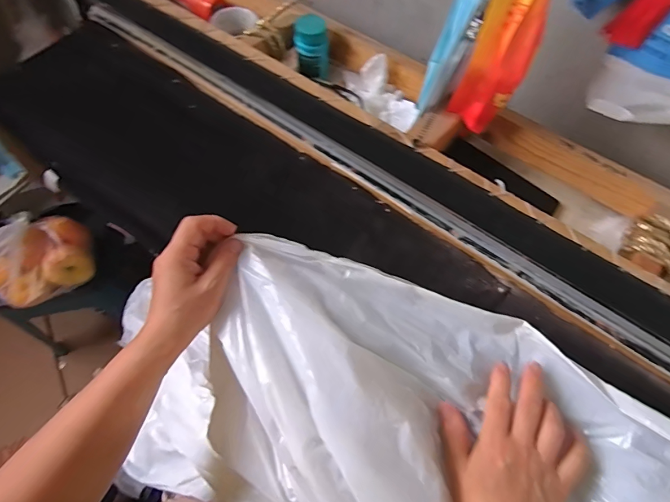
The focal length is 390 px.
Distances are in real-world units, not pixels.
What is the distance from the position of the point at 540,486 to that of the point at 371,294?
224mm

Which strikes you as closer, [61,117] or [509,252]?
[509,252]

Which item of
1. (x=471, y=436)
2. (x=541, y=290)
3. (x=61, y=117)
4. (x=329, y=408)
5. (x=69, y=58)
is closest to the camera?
(x=329, y=408)

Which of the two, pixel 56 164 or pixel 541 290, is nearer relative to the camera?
pixel 541 290

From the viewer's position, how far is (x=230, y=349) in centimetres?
36.3

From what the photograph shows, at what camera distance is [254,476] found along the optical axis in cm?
39.4

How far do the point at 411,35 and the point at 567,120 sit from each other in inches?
11.52

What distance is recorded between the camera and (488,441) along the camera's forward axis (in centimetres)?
36.1

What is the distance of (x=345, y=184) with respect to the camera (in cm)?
52.3

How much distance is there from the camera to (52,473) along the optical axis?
0.305 meters

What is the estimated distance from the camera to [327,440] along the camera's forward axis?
329 millimetres

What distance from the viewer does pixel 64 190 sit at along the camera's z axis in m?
0.843

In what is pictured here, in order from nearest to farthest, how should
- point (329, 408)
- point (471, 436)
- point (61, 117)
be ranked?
point (329, 408), point (471, 436), point (61, 117)

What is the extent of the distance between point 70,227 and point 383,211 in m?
0.680

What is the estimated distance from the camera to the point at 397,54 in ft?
1.869

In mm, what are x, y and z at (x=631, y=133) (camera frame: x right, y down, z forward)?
(487, -193, 639)

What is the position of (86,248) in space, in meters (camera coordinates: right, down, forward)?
(-0.515, -0.005, 0.817)

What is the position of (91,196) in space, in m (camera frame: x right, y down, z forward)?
(-0.552, -0.123, 0.892)

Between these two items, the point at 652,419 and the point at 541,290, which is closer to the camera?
the point at 652,419

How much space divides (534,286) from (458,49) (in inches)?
10.97

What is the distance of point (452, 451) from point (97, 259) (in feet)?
2.628

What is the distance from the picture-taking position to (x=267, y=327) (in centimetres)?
36.1

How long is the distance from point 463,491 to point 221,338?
0.258 m
